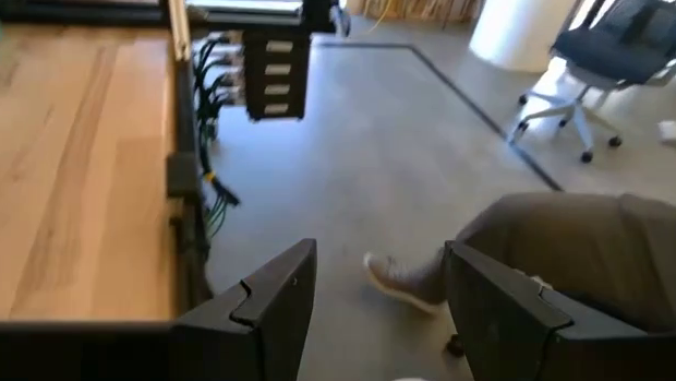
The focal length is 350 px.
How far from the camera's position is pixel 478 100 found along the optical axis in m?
2.531

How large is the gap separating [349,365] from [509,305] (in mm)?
1136

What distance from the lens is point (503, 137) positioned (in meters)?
2.214

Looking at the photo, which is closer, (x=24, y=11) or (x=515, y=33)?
(x=24, y=11)

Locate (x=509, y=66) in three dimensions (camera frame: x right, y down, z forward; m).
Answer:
(1.503, -1.087, 3.046)

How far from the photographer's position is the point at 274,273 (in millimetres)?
80

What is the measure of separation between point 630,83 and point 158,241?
2401mm

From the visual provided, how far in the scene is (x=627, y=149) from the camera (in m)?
2.288

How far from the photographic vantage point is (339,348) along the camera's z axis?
43.80 inches

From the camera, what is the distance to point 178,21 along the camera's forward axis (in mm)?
534

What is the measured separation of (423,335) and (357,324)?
0.751ft

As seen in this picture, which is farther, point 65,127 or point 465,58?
point 465,58

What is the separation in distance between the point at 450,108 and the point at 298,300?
8.190 ft

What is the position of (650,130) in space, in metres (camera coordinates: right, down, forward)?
(2.322, -0.446, 2.550)

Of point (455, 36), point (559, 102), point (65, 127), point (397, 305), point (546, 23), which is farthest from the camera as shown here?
point (455, 36)

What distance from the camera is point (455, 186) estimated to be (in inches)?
70.18

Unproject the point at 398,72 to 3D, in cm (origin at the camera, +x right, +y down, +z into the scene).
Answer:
(45.7, -88.7, 265.6)

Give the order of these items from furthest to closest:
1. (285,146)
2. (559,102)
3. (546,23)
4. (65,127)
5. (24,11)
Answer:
(546,23) > (559,102) > (285,146) > (24,11) > (65,127)

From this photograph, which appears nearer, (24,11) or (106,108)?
(106,108)

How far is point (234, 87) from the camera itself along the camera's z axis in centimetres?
72.2

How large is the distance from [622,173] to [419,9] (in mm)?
2386

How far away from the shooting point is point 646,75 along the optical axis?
5.928 feet

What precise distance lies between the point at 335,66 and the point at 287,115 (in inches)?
77.33
